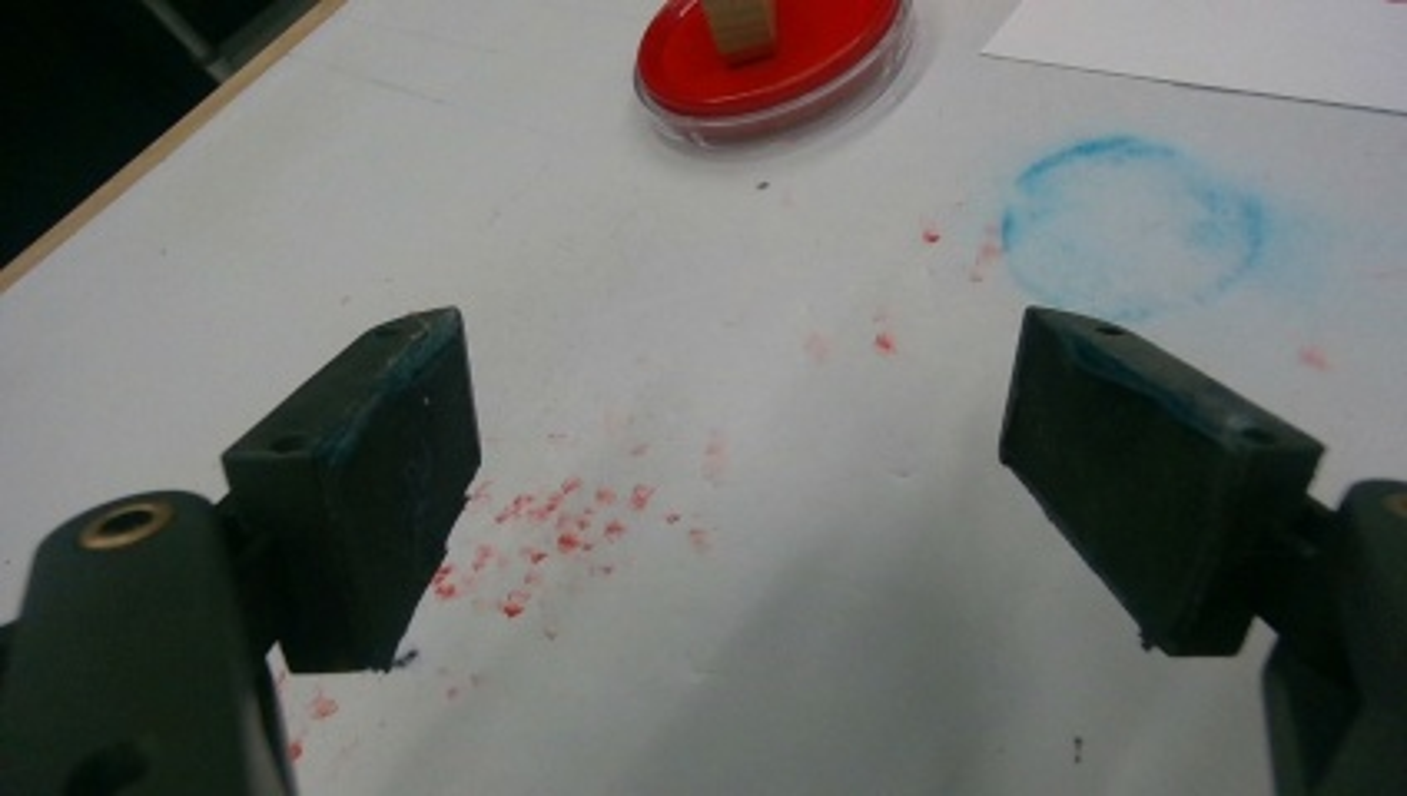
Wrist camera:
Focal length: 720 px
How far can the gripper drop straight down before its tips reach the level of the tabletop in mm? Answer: 38
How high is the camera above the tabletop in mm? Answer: 122
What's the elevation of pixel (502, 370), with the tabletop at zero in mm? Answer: 0
